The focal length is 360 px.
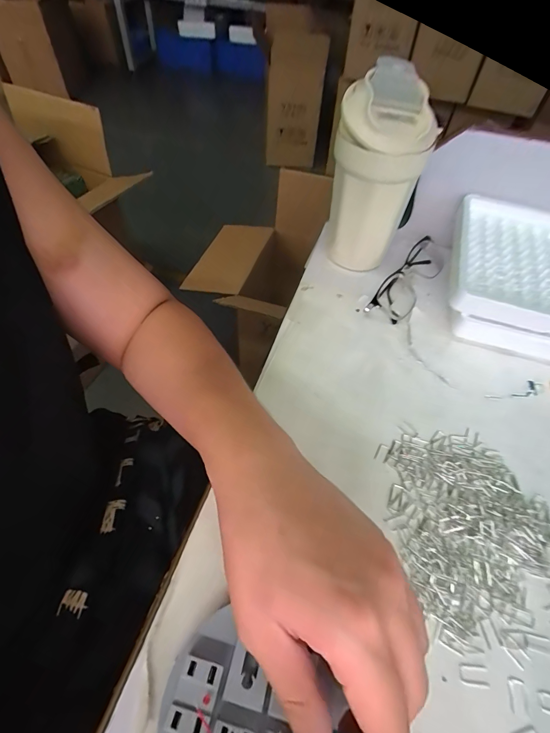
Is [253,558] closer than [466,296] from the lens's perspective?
Yes

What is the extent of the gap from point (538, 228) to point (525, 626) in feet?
1.239

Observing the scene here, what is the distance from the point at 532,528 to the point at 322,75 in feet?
6.370

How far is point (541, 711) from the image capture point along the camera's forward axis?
201 mm

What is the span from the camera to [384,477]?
27.8 cm

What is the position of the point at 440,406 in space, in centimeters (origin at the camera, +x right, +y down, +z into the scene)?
(14.5, 3.5, 31.8)

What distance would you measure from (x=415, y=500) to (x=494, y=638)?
87mm

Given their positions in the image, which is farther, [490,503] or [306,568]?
[490,503]

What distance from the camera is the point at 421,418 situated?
311mm

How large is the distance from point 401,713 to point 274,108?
2.322 m

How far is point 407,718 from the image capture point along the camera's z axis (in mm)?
144

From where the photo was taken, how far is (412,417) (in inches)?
12.23

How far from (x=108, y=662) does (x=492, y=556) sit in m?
0.316

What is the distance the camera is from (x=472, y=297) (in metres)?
0.321

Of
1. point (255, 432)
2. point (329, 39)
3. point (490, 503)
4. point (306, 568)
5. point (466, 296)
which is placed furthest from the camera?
point (329, 39)

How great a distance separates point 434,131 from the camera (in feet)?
1.057

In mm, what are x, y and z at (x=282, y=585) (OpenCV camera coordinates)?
(3, 92, 151)

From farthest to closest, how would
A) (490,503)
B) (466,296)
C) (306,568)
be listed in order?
(466,296) → (490,503) → (306,568)

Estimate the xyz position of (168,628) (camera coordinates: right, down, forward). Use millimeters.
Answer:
(-63, 156, 215)

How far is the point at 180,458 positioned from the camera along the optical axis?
420 mm

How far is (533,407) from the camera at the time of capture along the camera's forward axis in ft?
1.054

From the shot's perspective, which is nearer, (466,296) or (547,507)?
(547,507)

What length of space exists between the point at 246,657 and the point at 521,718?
0.155m
